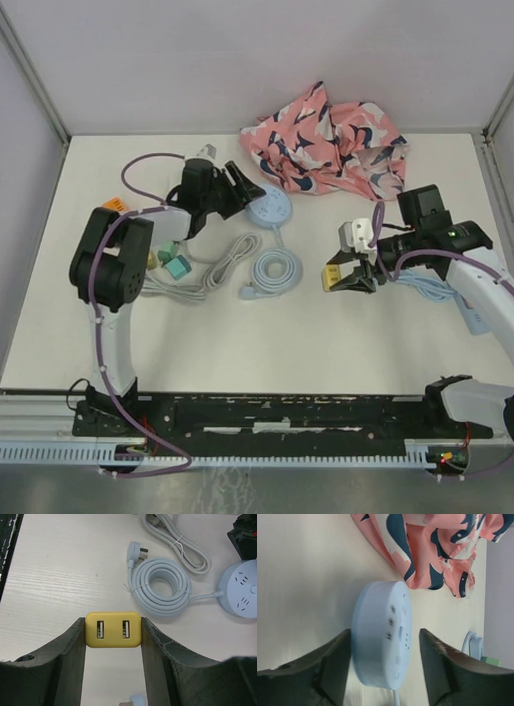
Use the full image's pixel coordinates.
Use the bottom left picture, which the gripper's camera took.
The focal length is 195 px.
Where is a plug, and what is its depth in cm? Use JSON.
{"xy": [113, 630], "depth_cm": 13.6}
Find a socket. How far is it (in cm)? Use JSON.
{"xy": [249, 595], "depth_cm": 36.2}
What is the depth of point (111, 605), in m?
0.345
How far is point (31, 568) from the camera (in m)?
0.339
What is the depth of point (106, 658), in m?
0.322
